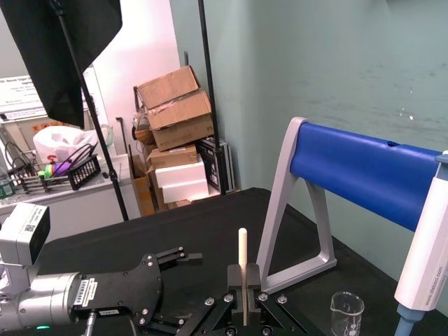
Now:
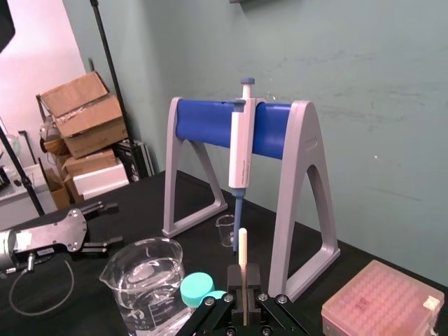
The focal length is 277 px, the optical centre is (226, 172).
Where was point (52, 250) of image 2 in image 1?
[117, 312]
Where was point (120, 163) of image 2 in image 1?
[200, 161]
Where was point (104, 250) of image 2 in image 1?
[179, 330]
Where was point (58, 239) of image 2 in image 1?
[125, 299]
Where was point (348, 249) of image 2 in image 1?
out of view
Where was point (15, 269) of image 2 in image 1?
[74, 319]
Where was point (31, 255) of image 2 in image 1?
[92, 315]
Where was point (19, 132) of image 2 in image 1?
[116, 119]
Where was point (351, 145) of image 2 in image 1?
out of view
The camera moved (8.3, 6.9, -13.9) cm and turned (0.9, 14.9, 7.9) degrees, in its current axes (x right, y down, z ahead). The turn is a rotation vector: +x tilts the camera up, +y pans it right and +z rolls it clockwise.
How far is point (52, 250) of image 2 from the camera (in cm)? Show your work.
In image 1: (117, 312)
Lens distortion: small
With the camera's turn undone = (117, 312) rotated by (-0.9, -14.9, -7.9) degrees = (46, 360)
Shift in y = 360 - 250 = 110 px
Pixels from centre = 360 - 172 = 188 px
Depth = (focal length * move down - pixels from centre * move ahead) / shift = (277 * 6.9 - 188 * (-13.9)) / 110 = (1911.3 - (-2613.2)) / 110 = 4524.5 / 110 = 41.1 cm
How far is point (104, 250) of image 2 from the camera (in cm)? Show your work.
In image 1: (179, 330)
Lens distortion: small
With the camera's turn undone = (179, 330) rotated by (-0.9, -14.9, -7.9) degrees = (124, 358)
Shift in y = 358 - 250 = 108 px
Pixels from centre = 358 - 172 = 186 px
Depth = (focal length * move down - pixels from centre * move ahead) / shift = (277 * 6.9 - 186 * (-13.9)) / 108 = (1911.3 - (-2585.4)) / 108 = 4496.7 / 108 = 41.6 cm
